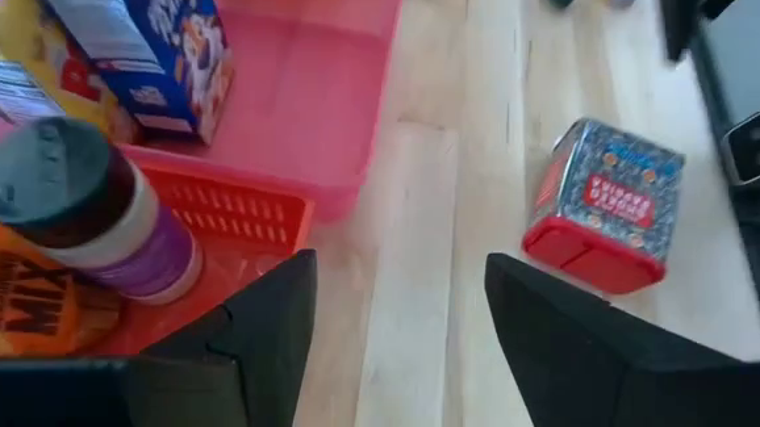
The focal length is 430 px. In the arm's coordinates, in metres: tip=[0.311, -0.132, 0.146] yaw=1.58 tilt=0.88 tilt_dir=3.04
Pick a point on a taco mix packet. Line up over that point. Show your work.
Taco mix packet: at (5, 288)
Going straight down, the gripper lands at: (351, 359)
Error right in the image ≈ -0.150 m
Error up in the image ≈ 0.017 m
Image right, in the arm's axes = (cos(yaw), sin(yaw)) = (cos(1.58), sin(1.58)) = (-0.009, 1.000)
Image up, in the arm's axes = (-sin(yaw), cos(yaw)) = (-1.000, -0.009)
Move = error right × image right + error up × image up = -0.150 × (-0.009, 1.000) + 0.017 × (-1.000, -0.009) = (-0.016, -0.150) m
Goal = tip + move = (0.311, -0.132) + (-0.016, -0.150) = (0.295, -0.282) m
Distance to move = √((-0.016)² + (-0.150)²) = 0.151 m
Lined up before the move (within 0.02 m)? 0.151 ≥ 0.02, so no
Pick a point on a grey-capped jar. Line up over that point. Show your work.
Grey-capped jar: at (84, 210)
Going straight down, the gripper lands at: (351, 359)
Error right in the image ≈ -0.102 m
Error up in the image ≈ 0.030 m
Image right, in the arm's axes = (cos(yaw), sin(yaw)) = (cos(1.58), sin(1.58)) = (-0.009, 1.000)
Image up, in the arm's axes = (-sin(yaw), cos(yaw)) = (-1.000, -0.009)
Move = error right × image right + error up × image up = -0.102 × (-0.009, 1.000) + 0.030 × (-1.000, -0.009) = (-0.029, -0.102) m
Goal = tip + move = (0.311, -0.132) + (-0.029, -0.102) = (0.282, -0.234) m
Distance to move = √((-0.029)² + (-0.102)²) = 0.106 m
Lined up before the move (within 0.02 m)? 0.106 ≥ 0.02, so no
